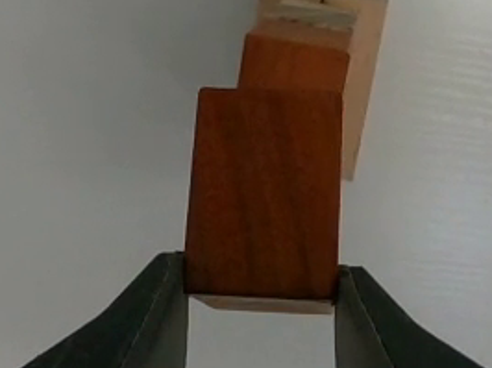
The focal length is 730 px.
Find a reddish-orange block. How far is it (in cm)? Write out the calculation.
Pixel: (267, 159)
Opposite edges: (260, 295), (268, 89)
Apparent size = sqrt((268 - 260)**2 + (295 - 89)**2) = 206 px
True size ~ 4.1 cm
Distance = focal length * true size / apparent size = 730 * 4.1 / 206 = 14.5 cm
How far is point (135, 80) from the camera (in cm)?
32.1
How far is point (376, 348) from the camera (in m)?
0.094
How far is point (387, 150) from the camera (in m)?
0.312
